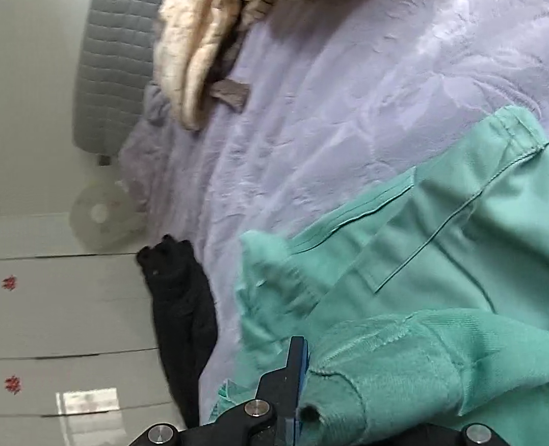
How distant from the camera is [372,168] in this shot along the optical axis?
184 mm

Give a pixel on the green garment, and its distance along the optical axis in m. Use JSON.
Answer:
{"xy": [477, 277], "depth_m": 0.113}

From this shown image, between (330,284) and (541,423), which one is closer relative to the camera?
(541,423)

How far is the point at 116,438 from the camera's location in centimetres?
142.1

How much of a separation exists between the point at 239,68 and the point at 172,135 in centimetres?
53.5

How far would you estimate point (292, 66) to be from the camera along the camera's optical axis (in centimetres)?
31.8

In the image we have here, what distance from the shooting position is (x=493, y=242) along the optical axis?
0.108m

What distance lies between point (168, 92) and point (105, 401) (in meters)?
1.847

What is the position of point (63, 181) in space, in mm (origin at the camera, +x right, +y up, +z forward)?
(-1484, 344, 1830)

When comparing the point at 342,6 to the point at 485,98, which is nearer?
the point at 485,98

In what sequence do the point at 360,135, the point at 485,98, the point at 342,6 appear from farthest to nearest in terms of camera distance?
1. the point at 342,6
2. the point at 360,135
3. the point at 485,98

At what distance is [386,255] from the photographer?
0.157 metres

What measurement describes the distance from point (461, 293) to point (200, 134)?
594 millimetres

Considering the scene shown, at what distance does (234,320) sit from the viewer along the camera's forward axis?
15.99 inches

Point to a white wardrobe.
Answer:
(44, 337)

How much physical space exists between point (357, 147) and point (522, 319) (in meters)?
0.147

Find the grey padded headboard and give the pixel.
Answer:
(120, 22)

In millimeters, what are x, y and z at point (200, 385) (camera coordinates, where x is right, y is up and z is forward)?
(-153, -307, 539)

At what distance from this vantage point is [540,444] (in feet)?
0.221

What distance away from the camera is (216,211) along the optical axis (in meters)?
0.486

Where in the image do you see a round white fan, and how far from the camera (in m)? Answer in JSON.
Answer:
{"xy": [100, 215], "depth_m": 1.901}
